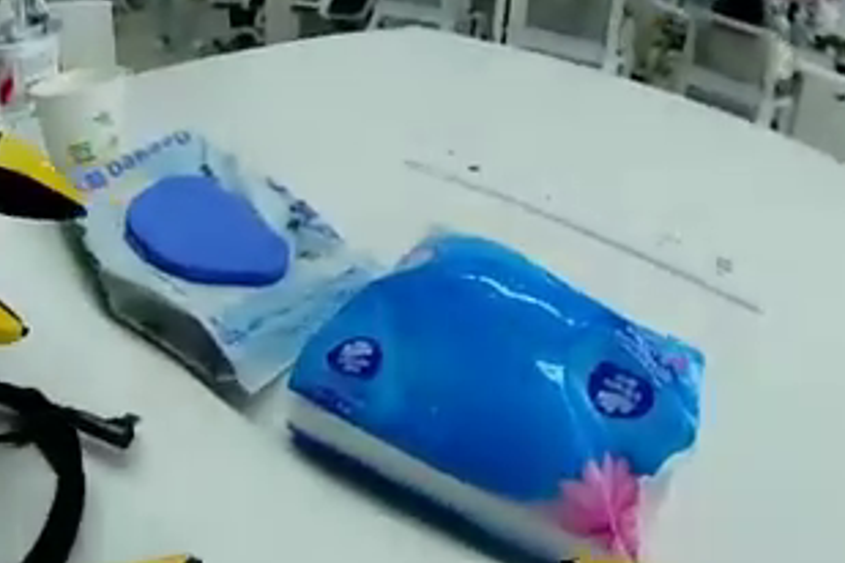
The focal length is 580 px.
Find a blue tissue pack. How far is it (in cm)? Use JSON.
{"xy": [477, 381], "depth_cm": 17.0}
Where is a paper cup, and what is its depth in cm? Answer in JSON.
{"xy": [77, 105], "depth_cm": 32.9}
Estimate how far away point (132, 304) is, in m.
0.257
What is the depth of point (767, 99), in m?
1.992
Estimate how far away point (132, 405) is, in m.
0.223
